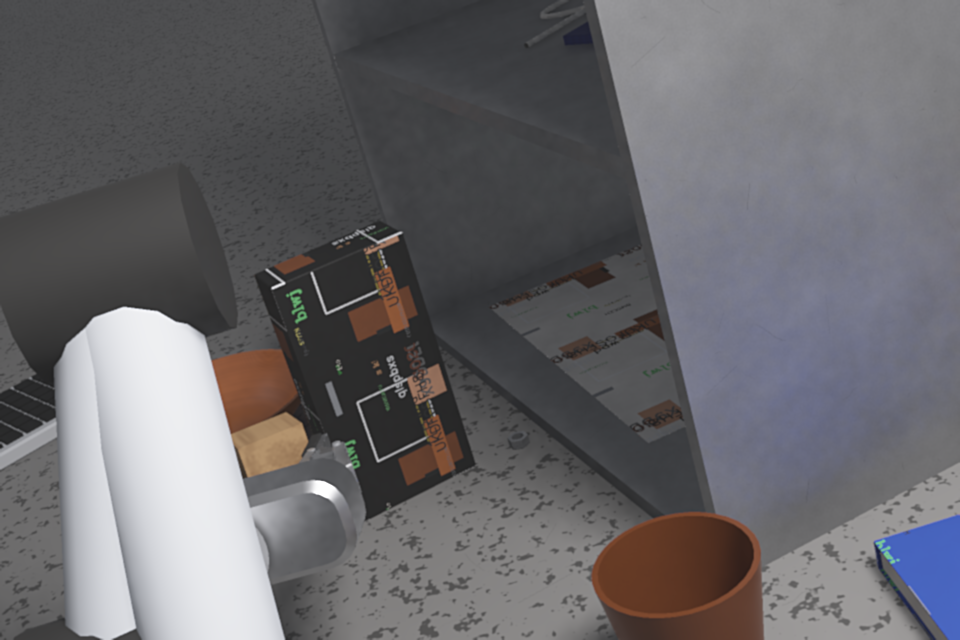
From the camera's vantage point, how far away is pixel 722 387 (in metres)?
0.692

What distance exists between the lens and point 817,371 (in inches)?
28.10

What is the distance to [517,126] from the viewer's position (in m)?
0.751

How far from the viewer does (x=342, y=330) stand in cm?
84.8

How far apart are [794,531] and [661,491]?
3.76 inches

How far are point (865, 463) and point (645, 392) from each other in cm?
20.6

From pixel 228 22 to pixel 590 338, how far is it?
2096 mm

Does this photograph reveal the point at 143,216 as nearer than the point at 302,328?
Yes

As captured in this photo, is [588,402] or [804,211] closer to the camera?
[804,211]

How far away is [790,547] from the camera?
74.1cm

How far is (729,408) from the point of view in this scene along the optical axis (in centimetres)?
69.7

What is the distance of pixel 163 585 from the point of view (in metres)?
0.506

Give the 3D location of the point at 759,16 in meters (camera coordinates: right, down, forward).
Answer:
(0.132, -0.144, 0.638)

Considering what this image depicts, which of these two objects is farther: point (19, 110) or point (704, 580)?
point (19, 110)

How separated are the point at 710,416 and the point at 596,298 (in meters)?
0.397

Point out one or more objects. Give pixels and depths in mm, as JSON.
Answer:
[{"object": "nut", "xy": [518, 440], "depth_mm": 921}]

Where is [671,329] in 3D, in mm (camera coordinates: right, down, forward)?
(95, 5, 670)

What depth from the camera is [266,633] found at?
514 millimetres
